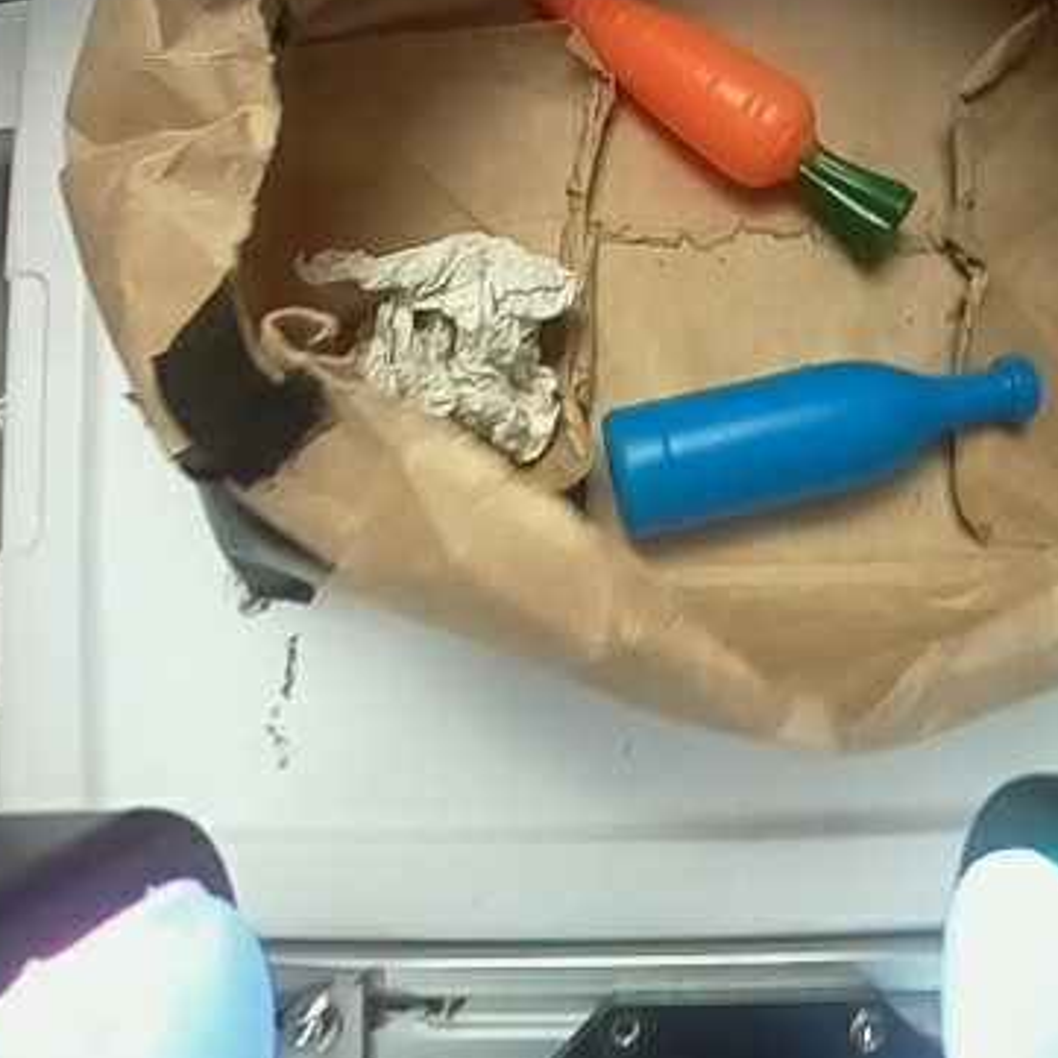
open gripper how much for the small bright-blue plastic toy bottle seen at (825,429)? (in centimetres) Around 3.2 cm.
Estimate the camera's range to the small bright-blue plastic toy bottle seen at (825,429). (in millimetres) Around 238 mm.
